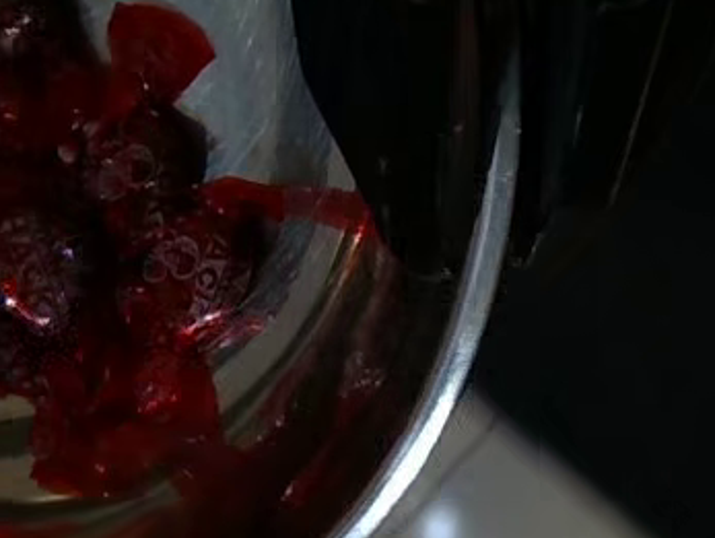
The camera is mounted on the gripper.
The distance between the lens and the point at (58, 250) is 16.2 cm.
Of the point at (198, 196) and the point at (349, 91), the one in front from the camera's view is the point at (349, 91).
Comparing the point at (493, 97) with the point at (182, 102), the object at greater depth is the point at (182, 102).
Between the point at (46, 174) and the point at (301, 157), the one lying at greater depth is the point at (46, 174).
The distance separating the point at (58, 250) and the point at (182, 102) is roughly 4.0 cm.
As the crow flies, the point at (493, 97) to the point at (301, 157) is 6.3 cm.
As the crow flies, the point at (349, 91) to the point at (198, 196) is 7.1 cm.
